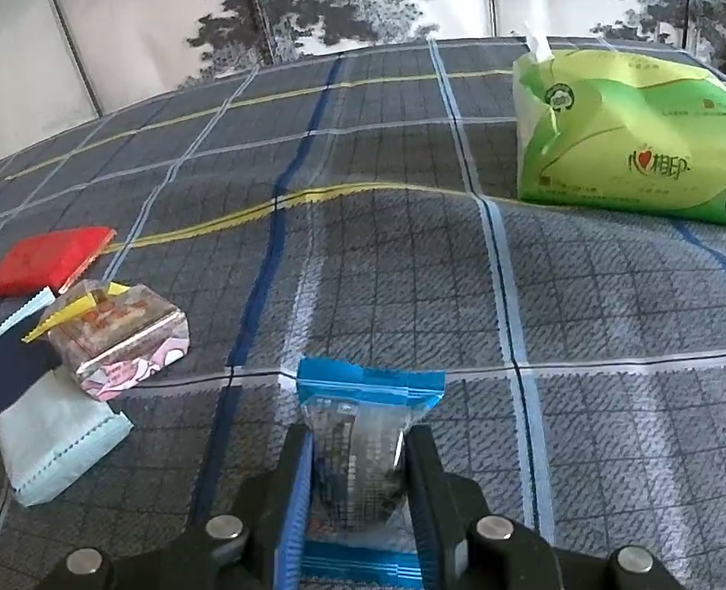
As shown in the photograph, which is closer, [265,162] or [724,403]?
[724,403]

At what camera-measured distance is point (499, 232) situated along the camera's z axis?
7.45 inches

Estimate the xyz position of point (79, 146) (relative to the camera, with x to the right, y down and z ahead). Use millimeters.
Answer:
(-339, -182, 467)

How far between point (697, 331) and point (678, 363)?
0.062ft

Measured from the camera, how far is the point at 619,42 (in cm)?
44.5

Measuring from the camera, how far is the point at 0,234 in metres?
0.339

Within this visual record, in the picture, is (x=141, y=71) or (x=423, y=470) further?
(x=141, y=71)

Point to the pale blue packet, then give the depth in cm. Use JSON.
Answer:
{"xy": [62, 436], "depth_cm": 14.3}

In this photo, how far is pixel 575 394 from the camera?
0.463 feet

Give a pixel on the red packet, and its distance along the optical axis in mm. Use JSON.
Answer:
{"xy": [47, 261], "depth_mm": 249}

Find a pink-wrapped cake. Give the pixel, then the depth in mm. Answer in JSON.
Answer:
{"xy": [123, 337], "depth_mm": 161}

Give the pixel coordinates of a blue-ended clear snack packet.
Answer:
(366, 436)

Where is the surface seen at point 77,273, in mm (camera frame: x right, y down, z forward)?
(-172, -15, 244)

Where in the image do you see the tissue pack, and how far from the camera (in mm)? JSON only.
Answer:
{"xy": [640, 147], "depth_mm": 178}

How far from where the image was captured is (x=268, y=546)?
65 mm

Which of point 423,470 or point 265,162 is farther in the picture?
point 265,162

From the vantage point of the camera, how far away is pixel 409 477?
0.315 ft

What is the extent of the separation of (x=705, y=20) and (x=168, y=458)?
4.306ft

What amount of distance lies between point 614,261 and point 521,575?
14.4 cm

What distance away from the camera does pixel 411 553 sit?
0.325ft

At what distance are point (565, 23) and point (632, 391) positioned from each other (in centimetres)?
104.6

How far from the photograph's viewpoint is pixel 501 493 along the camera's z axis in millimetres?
123
